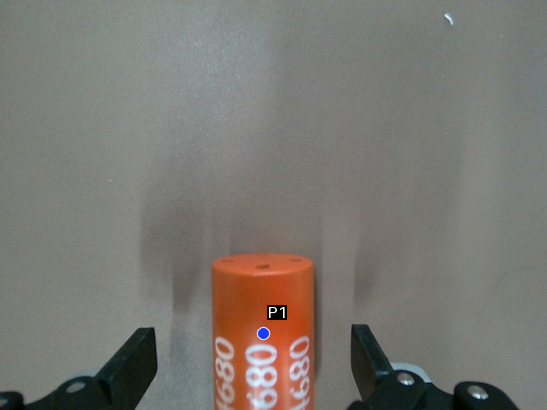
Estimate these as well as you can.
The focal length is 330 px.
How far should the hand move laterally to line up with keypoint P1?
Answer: 0.5 cm to the right.
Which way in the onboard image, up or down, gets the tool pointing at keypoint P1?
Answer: Up.
